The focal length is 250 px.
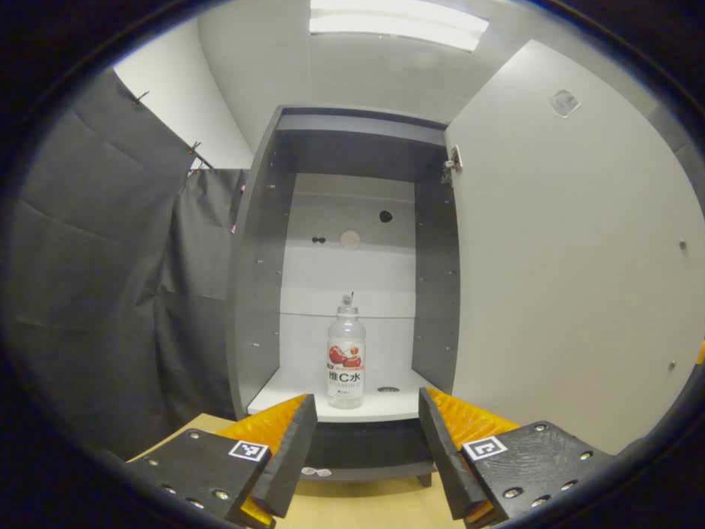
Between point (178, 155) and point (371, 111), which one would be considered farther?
point (178, 155)

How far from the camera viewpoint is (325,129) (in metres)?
0.182

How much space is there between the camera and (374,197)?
271 mm

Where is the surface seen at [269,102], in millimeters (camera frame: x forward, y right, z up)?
(669, -317, 686)

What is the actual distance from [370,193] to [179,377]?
54.9cm

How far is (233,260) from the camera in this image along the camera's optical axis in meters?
0.141

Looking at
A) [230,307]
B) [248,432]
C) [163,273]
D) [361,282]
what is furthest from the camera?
[163,273]

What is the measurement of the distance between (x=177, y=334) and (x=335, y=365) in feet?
1.364

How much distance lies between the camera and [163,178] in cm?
35.0

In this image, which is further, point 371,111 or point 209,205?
point 209,205

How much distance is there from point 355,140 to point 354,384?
0.762 ft

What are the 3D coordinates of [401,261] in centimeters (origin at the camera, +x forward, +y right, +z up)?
(26.6, 5.5, 0.3)

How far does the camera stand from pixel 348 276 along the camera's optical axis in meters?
0.257

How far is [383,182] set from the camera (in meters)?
0.277

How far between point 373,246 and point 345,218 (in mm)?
48

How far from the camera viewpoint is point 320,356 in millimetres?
237

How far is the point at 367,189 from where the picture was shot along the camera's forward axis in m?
0.271

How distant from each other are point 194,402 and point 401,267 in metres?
0.551

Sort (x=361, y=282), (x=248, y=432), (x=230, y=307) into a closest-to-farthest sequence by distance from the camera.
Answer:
(x=248, y=432), (x=230, y=307), (x=361, y=282)

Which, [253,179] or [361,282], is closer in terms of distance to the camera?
[253,179]

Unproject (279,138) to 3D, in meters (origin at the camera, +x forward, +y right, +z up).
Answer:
(0.183, -0.066, 0.129)

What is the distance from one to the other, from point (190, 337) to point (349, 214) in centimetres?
41.1

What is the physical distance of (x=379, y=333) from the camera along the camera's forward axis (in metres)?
0.255
